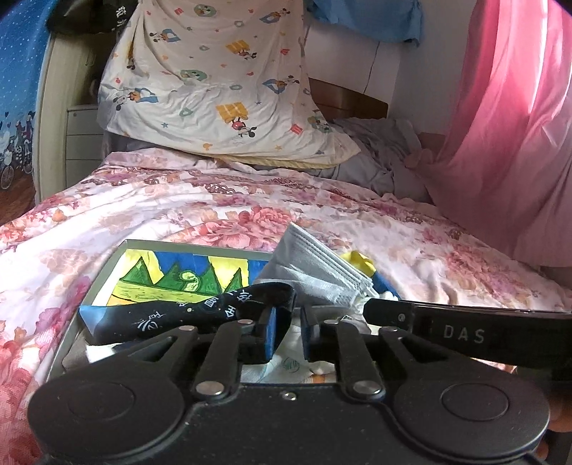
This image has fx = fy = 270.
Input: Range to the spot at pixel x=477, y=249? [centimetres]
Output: 73.5 centimetres
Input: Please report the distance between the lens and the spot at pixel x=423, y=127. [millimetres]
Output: 1356 millimetres
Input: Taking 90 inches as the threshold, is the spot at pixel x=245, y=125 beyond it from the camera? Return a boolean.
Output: False
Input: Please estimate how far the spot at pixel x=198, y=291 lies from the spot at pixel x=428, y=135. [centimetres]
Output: 149.2 centimetres
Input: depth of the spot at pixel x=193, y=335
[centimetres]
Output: 8.7 centimetres
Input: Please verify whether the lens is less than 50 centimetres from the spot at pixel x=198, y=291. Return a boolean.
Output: True
